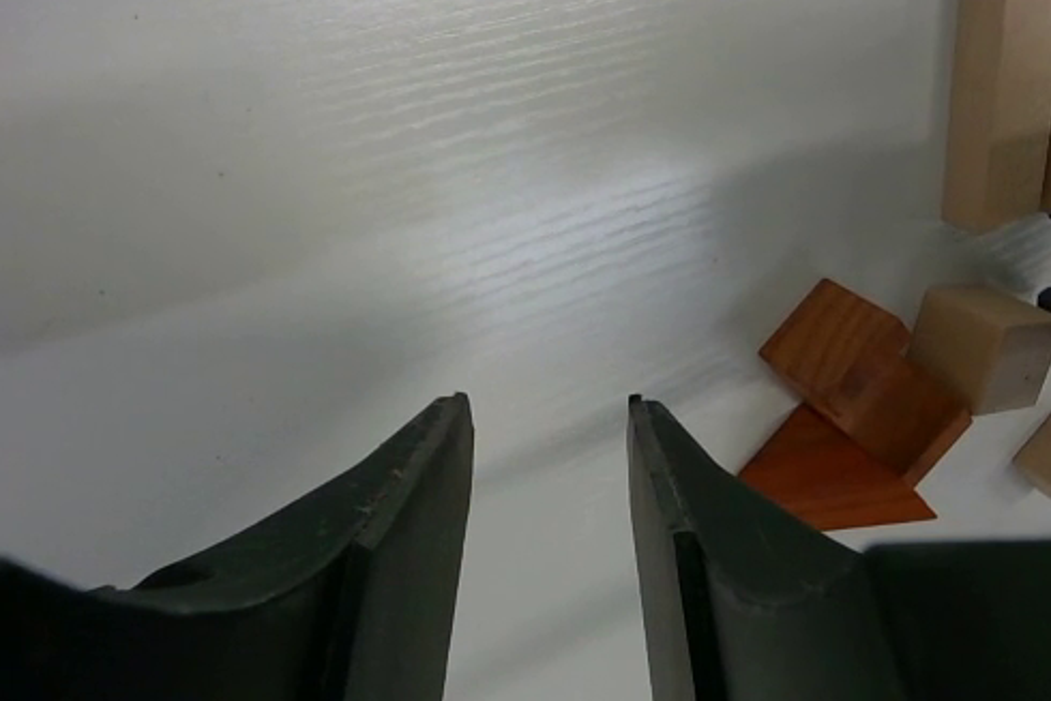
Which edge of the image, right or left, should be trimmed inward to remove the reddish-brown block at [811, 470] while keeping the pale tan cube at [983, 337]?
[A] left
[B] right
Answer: A
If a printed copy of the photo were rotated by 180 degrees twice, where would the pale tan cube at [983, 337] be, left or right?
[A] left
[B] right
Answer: B
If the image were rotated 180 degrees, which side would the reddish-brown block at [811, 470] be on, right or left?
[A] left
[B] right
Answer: A
